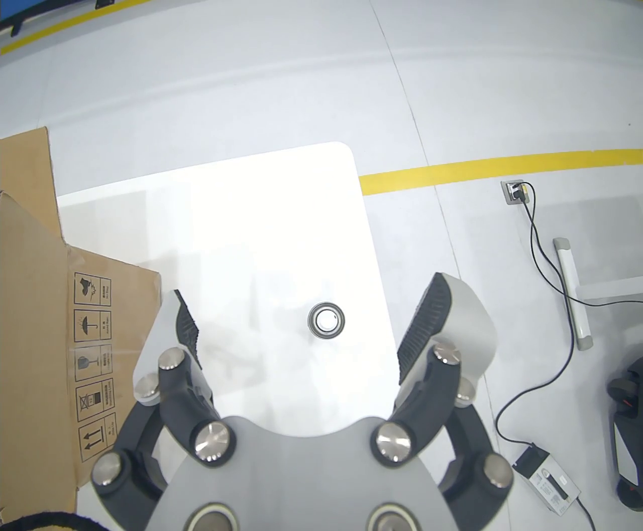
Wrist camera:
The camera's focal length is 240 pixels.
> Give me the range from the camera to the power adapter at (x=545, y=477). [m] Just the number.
0.728
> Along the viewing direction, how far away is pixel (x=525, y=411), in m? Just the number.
0.862
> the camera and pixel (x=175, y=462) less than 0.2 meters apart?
no
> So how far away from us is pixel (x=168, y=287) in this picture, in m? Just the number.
0.381
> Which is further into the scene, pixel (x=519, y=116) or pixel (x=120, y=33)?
pixel (x=120, y=33)
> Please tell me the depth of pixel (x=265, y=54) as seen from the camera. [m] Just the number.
1.290
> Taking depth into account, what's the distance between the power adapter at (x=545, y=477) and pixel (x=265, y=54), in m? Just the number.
2.253
